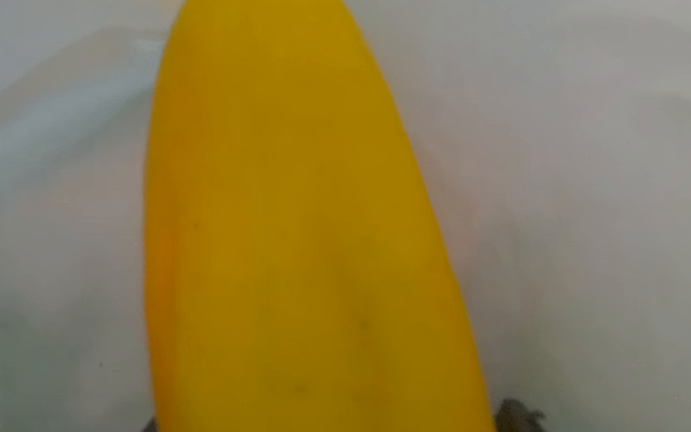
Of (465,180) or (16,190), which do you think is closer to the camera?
(465,180)

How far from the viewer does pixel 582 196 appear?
11.7cm

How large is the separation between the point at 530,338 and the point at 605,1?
75 millimetres

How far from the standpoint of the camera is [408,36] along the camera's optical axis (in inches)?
5.21

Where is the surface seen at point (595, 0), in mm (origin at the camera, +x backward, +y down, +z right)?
(-126, -48, 59)

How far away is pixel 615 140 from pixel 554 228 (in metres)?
0.023

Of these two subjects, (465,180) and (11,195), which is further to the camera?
(11,195)

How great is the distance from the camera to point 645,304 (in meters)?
0.110

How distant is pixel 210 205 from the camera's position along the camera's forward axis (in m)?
0.099

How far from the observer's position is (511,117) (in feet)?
0.404

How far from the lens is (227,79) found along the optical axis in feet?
0.343

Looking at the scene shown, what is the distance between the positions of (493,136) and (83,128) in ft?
0.340

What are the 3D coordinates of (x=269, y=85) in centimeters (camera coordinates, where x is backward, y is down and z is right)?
(-10.5, -2.4, -1.4)

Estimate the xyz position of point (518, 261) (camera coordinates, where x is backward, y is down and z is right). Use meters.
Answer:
(-0.116, 0.008, 0.035)

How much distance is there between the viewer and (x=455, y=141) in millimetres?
124

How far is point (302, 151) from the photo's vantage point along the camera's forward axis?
10.1cm

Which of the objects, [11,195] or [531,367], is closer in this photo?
[531,367]

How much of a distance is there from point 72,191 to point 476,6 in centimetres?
11.0

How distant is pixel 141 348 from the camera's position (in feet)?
0.415

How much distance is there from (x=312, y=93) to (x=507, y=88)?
0.157 feet
